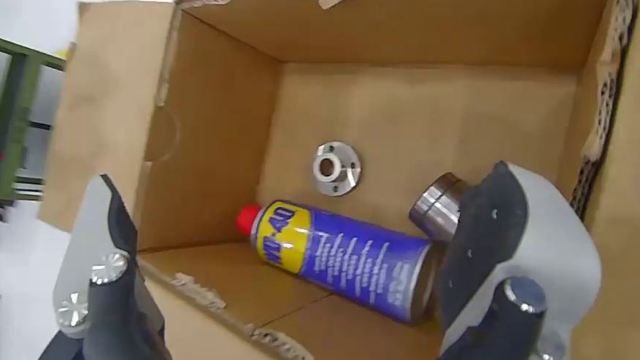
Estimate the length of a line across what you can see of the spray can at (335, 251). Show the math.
Physical size ~ 6.4 cm
Edges: (325, 289), (345, 216)
Size in the image = sqrt((345 - 325)**2 + (289 - 216)**2) = 76 px
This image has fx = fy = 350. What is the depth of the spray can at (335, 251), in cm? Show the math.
Distance from the camera = focal length * physical size / size in the image = 350 * 6.4 / 76 = 29.5 cm
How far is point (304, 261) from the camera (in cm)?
30.9
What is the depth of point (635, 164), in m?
0.121
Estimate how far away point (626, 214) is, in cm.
12.1
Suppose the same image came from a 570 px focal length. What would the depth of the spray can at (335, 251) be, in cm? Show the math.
Distance from the camera = focal length * physical size / size in the image = 570 * 6.4 / 76 = 48.0 cm
